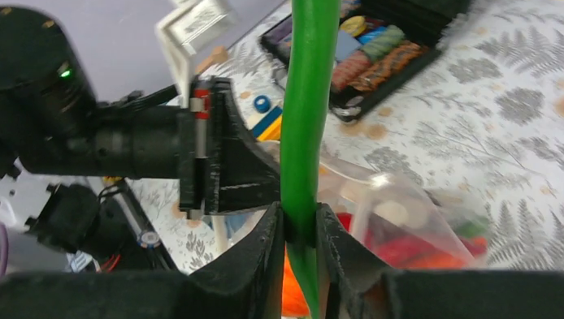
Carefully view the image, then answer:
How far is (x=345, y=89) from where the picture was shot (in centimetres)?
55.1

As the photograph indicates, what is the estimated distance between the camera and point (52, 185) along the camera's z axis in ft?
1.54

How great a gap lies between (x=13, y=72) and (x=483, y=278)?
0.23 m

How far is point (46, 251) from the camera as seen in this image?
650mm

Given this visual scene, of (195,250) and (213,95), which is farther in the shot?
(195,250)

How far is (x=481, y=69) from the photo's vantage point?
50.6 cm

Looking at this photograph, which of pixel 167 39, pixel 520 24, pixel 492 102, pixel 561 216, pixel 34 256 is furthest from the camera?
pixel 34 256

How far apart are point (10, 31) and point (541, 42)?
2.007ft

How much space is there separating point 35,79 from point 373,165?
15.61 inches

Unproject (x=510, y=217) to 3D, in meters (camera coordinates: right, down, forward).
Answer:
(0.261, 0.066, 0.382)

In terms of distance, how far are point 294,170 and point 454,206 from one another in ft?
1.18

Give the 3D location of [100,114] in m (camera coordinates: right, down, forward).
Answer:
(-0.123, -0.031, 0.246)

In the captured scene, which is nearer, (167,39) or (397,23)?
(167,39)

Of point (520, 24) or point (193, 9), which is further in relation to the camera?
point (520, 24)

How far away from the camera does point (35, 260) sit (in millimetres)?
645

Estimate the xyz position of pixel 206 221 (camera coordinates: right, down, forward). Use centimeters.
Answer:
(-11.2, 9.2, 52.7)

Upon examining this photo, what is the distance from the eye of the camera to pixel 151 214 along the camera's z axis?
1.963 ft

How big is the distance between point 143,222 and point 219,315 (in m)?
0.60

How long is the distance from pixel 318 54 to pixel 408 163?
400 millimetres

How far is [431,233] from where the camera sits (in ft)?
0.96

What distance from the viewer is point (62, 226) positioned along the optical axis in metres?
0.47

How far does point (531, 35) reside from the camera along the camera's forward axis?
50.6 cm

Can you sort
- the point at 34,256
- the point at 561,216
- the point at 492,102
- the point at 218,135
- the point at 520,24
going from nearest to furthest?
the point at 218,135, the point at 561,216, the point at 492,102, the point at 520,24, the point at 34,256
